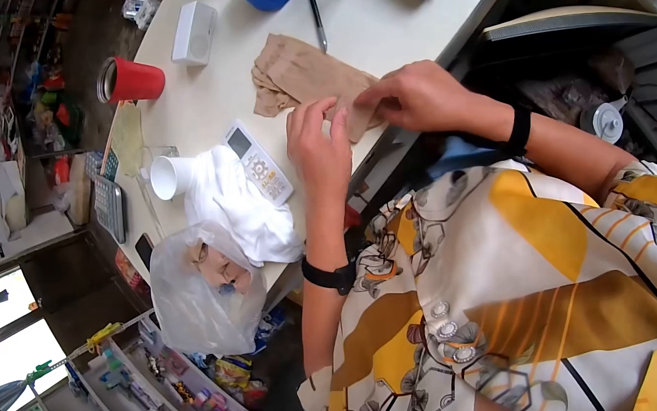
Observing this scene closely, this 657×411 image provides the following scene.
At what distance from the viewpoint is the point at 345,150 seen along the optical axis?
0.362m

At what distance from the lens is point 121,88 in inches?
18.11

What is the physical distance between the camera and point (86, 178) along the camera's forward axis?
7.579 ft

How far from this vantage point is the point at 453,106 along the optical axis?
0.305m

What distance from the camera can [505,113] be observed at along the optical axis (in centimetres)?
28.7

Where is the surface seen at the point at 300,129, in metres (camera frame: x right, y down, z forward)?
(-0.033, -0.089, 0.348)

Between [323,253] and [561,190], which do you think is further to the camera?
[323,253]

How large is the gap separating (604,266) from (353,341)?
224 mm

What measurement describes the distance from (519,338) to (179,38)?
61.6 cm

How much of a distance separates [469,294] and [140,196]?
28.05 inches

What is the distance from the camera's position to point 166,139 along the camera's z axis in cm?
56.6

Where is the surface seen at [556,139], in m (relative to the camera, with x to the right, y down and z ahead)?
(0.254, -0.074, 0.263)

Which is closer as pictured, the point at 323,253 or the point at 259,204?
the point at 323,253

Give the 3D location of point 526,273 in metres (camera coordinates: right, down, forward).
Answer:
(0.141, 0.049, 0.180)

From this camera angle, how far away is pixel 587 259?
0.145m

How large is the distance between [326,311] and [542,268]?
267mm

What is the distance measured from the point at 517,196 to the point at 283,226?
33.8cm

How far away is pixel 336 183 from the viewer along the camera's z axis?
1.155 ft

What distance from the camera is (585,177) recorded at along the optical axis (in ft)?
0.826

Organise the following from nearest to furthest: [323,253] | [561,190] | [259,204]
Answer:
[561,190]
[323,253]
[259,204]

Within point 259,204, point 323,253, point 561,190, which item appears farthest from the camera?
point 259,204

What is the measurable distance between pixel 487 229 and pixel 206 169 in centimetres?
45.4
